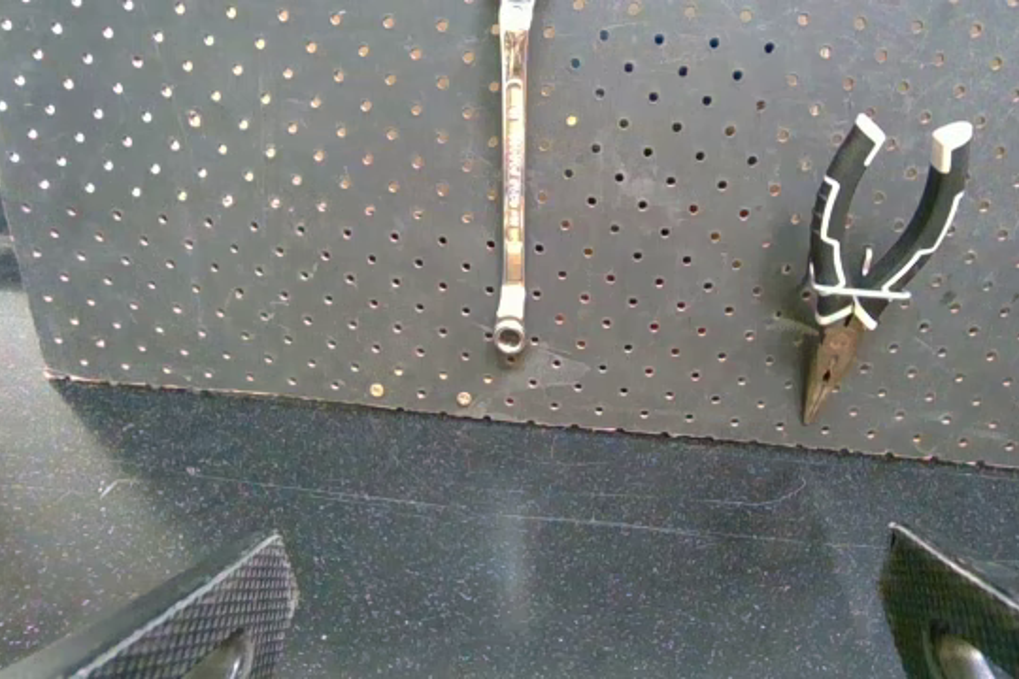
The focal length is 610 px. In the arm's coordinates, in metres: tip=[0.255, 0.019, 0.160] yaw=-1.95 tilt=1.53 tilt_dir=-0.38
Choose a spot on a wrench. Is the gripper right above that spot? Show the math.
Wrench: pixel (516, 170)
Spot straight below the gripper: below the image
Gap right in the image ≈ -0.043 m
Gap up in the image ≈ 0.238 m
Image right, in the arm's axes = (cos(yaw), sin(yaw)) = (cos(-1.95), sin(-1.95)) = (-0.370, -0.929)
Image up, in the arm's axes = (-sin(yaw), cos(yaw)) = (0.929, -0.370)
Move = gap right × image right + gap up × image up = -0.043 × (-0.370, -0.929) + 0.238 × (0.929, -0.370) = (0.237, -0.048) m
Goal = tip + move = (0.255, 0.019) + (0.237, -0.048) = (0.492, -0.029) m
Length of the move = √(0.237² + (-0.048)²) = 0.242 m
Lined up (within 0.02 m)? 0.242 ≥ 0.02, so no
